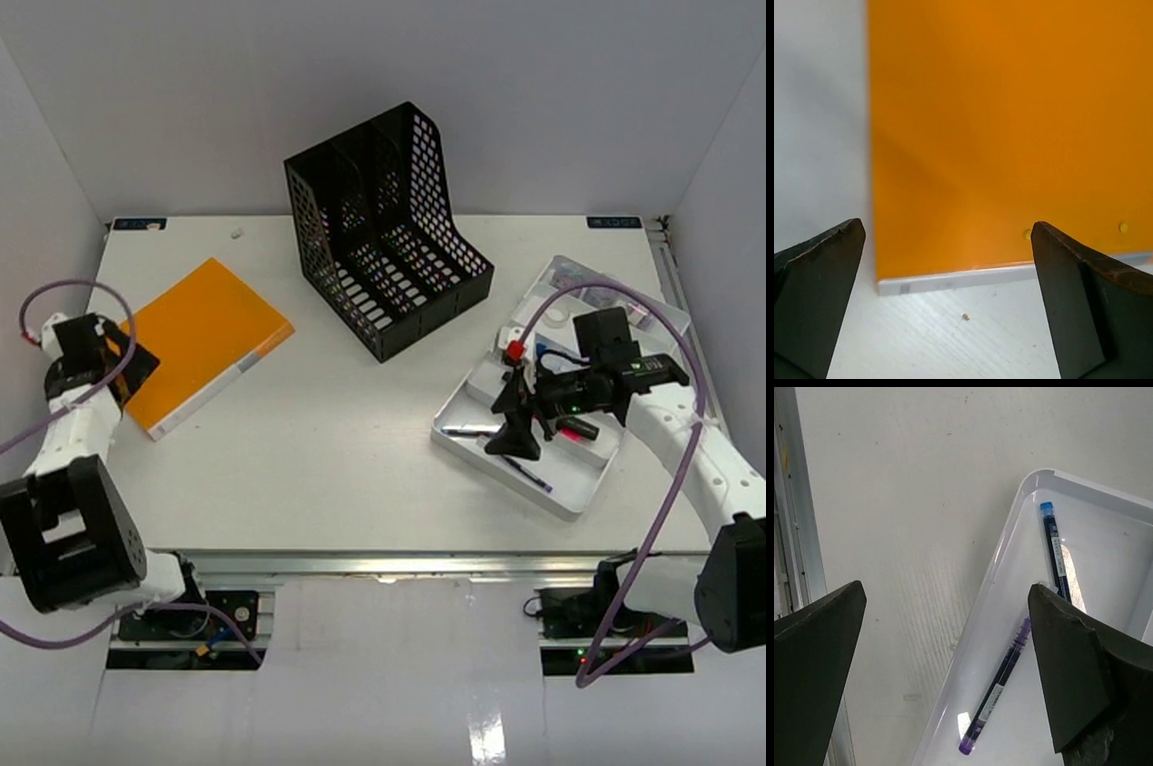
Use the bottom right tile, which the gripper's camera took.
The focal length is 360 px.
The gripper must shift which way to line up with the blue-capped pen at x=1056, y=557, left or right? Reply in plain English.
With the gripper as reference, the blue-capped pen at x=1056, y=557 sits to the right.
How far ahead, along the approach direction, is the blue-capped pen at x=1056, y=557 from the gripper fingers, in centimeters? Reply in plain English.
In the gripper's forward direction, the gap from the tips to the blue-capped pen at x=1056, y=557 measures 8.7 cm.
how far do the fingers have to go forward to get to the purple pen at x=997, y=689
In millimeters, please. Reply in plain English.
Along where the gripper points, the separation between its tips and the purple pen at x=997, y=689 is 8 mm.
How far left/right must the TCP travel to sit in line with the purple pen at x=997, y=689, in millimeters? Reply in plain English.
The side offset from the fingertips to the purple pen at x=997, y=689 works out to 34 mm right.
